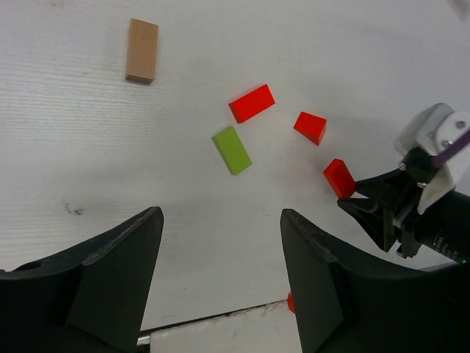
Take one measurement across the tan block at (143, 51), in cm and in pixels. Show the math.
Real size ≈ 2.6 cm
Opposite edges: (127, 50), (156, 52)
Size in the image = √((156 − 127)² + (52 − 50)²) = 29 px
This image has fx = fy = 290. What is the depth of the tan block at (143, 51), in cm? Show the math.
Depth = focal length × real size / size in the image = 290 × 2.6 / 29 = 26.0 cm
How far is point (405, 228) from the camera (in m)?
0.240
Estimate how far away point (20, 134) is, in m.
0.248
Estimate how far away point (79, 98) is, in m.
0.264
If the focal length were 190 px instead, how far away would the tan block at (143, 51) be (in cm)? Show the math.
Depth = focal length × real size / size in the image = 190 × 2.6 / 29 = 17.0 cm
